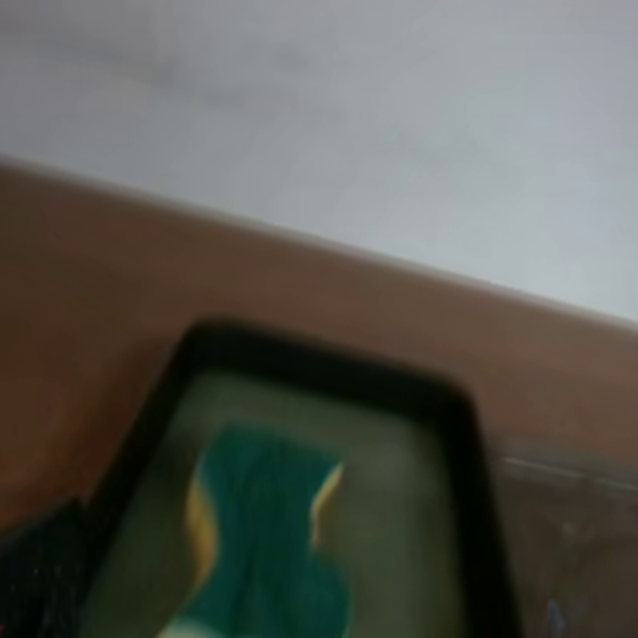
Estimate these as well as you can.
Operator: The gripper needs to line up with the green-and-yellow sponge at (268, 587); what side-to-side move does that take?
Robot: Left: 4.4 cm
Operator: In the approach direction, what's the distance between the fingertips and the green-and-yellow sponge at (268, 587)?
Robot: About 8.7 cm
